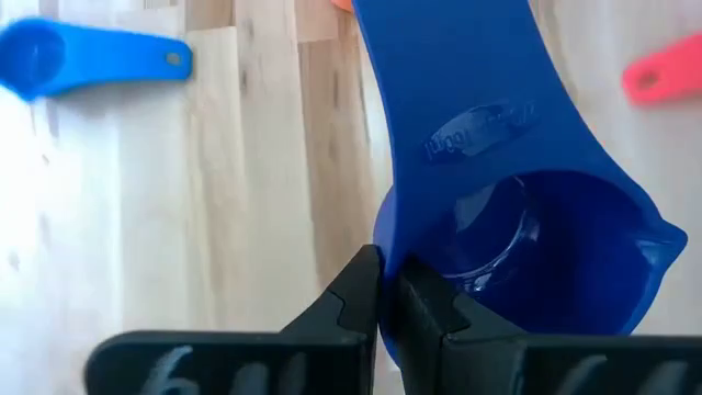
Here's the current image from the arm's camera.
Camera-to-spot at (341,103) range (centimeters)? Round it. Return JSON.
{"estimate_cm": 25}
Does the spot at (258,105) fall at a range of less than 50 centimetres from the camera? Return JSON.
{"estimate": true}
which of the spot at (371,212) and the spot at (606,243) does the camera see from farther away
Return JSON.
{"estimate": "spot at (371,212)"}
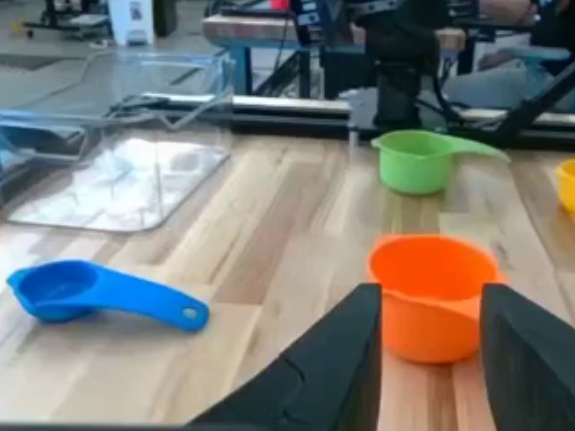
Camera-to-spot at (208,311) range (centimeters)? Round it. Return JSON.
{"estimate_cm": 42}
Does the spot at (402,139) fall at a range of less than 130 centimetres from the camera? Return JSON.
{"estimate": true}
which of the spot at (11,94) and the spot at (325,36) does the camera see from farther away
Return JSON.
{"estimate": "spot at (11,94)"}
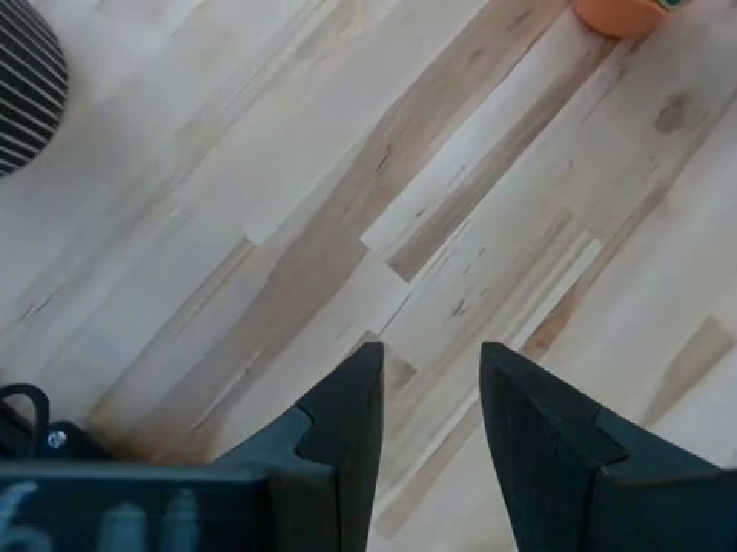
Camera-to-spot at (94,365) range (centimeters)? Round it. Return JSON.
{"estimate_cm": 32}
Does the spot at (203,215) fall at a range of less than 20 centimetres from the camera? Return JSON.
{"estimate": false}
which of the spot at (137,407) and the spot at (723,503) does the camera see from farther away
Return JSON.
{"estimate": "spot at (137,407)"}
